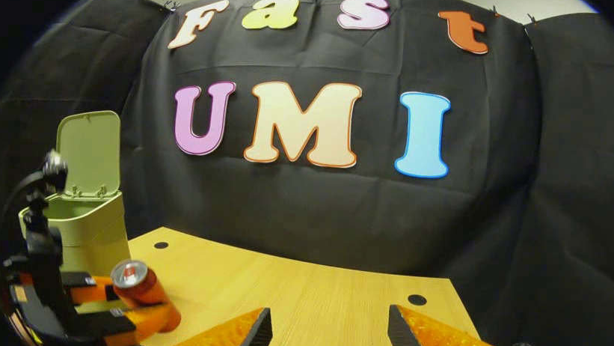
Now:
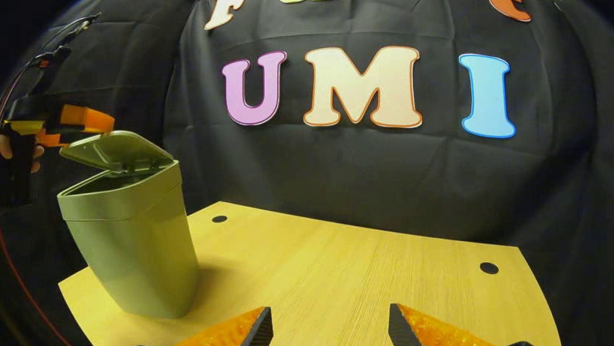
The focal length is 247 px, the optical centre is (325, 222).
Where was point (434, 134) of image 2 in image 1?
[367, 174]
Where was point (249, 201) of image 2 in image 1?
[189, 230]
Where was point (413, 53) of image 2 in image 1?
[356, 91]
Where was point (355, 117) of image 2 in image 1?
[292, 155]
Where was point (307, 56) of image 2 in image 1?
[255, 89]
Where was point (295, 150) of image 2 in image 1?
[234, 183]
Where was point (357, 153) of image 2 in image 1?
[292, 189]
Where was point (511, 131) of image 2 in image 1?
[443, 171]
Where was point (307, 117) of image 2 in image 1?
[247, 153]
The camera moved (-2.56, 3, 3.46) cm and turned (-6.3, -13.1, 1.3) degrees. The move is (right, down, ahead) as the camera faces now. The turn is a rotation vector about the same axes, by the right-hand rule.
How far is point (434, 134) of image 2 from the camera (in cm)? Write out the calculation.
Match in image 1: (367, 174)
Lens distortion: too large to triangulate
Depth by eye ≈ 52.0 cm
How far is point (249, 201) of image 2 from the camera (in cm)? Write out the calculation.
Match in image 1: (189, 230)
Lens distortion: too large to triangulate
Depth by eye ≈ 82.7 cm
